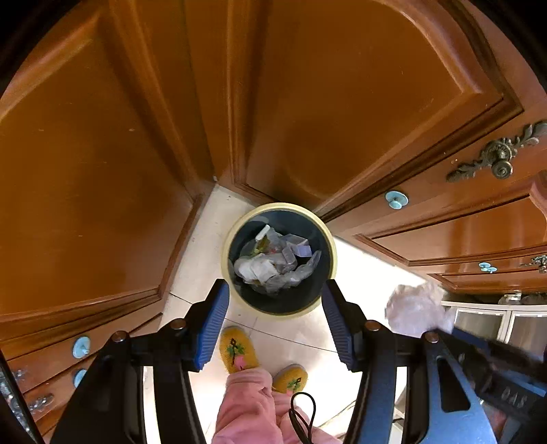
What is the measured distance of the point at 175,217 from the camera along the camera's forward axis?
0.402 meters

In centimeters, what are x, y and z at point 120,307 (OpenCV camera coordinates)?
(-25.4, 12.8, 27.0)

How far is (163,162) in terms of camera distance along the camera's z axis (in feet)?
0.860

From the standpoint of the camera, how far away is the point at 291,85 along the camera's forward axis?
182mm

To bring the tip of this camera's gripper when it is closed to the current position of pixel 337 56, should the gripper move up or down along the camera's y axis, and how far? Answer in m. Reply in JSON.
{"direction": "up", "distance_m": 0.183}

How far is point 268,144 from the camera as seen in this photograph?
0.309 meters

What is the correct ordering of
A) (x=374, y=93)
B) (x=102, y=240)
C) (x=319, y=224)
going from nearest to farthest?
(x=374, y=93) < (x=102, y=240) < (x=319, y=224)

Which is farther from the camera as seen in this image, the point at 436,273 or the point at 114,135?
the point at 436,273

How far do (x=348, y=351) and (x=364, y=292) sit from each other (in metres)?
0.697

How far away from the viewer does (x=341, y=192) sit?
354 millimetres

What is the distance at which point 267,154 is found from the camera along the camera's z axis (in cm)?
33.9

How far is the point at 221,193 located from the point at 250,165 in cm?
26.5

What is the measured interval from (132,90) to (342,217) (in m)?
0.422

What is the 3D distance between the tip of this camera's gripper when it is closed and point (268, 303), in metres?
0.360

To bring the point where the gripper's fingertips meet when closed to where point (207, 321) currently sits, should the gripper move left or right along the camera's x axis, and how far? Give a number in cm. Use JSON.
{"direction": "left", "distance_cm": 2.7}

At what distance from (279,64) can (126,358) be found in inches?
9.54

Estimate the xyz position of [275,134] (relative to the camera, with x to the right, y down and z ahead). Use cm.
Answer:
(0.4, -13.7, 27.8)

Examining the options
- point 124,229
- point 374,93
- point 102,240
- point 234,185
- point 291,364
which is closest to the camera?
point 374,93

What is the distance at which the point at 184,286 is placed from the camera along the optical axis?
0.587 m

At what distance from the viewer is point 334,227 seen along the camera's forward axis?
50.9cm

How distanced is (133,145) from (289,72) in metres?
0.179

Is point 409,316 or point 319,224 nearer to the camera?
point 409,316

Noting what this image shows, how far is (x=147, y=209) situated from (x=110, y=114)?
0.172 metres

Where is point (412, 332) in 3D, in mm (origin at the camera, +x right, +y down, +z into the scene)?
(104, 75, 119)

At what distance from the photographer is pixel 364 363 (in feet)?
0.199

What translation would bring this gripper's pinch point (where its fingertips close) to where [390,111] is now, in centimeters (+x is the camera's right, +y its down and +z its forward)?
(11.4, -15.0, 2.4)

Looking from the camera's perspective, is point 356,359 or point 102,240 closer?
point 356,359
